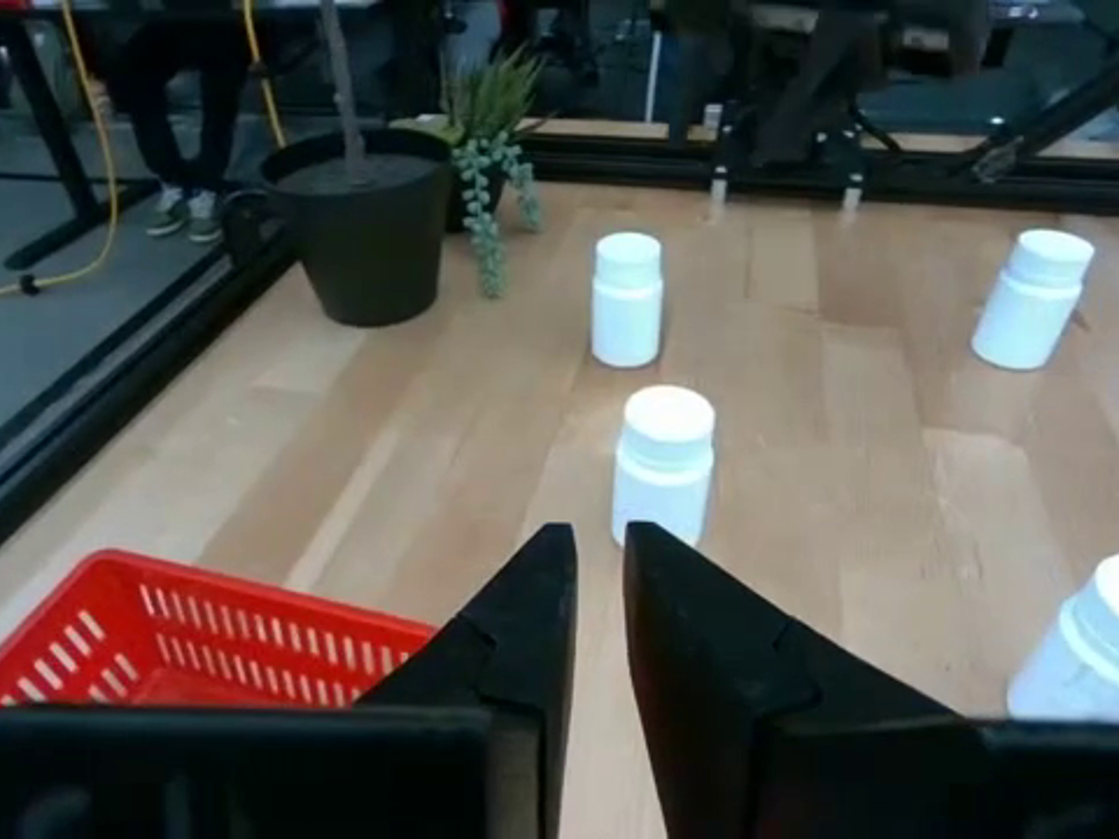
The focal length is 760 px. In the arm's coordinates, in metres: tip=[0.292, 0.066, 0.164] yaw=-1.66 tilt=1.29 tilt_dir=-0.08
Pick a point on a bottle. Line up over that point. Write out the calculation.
Bottle: at (665, 453)
Going straight down, the gripper lands: below the picture
Gap right in the picture ~ 0.049 m
Gap up in the picture ~ 0.153 m
Picture right, in the arm's axes = (cos(yaw), sin(yaw)) = (cos(-1.66), sin(-1.66)) = (-0.089, -0.996)
Picture up, in the arm's axes = (-sin(yaw), cos(yaw)) = (0.996, -0.089)
Move = gap right * picture right + gap up * picture up = 0.049 * (-0.089, -0.996) + 0.153 * (0.996, -0.089) = (0.148, -0.062) m
Target = tip + move = (0.292, 0.066) + (0.148, -0.062) = (0.440, 0.004) m
Distance to move = sqrt(0.148**2 + (-0.062)**2) = 0.160 m
Lined up before moving (within 0.02 m)? 0.160 >= 0.02, so no
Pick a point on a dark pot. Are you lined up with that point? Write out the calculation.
Dark pot: at (364, 224)
Going straight down, the gripper lands: below the picture
Gap right in the picture ~ -0.096 m
Gap up in the picture ~ 0.341 m
Picture right, in the arm's axes = (cos(yaw), sin(yaw)) = (cos(-1.66), sin(-1.66)) = (-0.089, -0.996)
Picture up, in the arm's axes = (-sin(yaw), cos(yaw)) = (0.996, -0.089)
Move = gap right * picture right + gap up * picture up = -0.096 * (-0.089, -0.996) + 0.341 * (0.996, -0.089) = (0.348, 0.065) m
Target = tip + move = (0.292, 0.066) + (0.348, 0.065) = (0.640, 0.131) m
Distance to move = sqrt(0.348**2 + 0.065**2) = 0.354 m
Lined up (within 0.02 m)? 0.354 >= 0.02, so no
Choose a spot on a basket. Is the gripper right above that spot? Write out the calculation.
Basket: at (152, 632)
Going straight down, the gripper lands: below the picture
Gap right in the picture ~ -0.147 m
Gap up in the picture ~ 0.105 m
Picture right, in the arm's axes = (cos(yaw), sin(yaw)) = (cos(-1.66), sin(-1.66)) = (-0.089, -0.996)
Picture up, in the arm's axes = (-sin(yaw), cos(yaw)) = (0.996, -0.089)
Move = gap right * picture right + gap up * picture up = -0.147 * (-0.089, -0.996) + 0.105 * (0.996, -0.089) = (0.118, 0.137) m
Target = tip + move = (0.292, 0.066) + (0.118, 0.137) = (0.410, 0.203) m
Distance to move = sqrt(0.118**2 + 0.137**2) = 0.181 m
Lined up (within 0.02 m)? 0.181 >= 0.02, so no
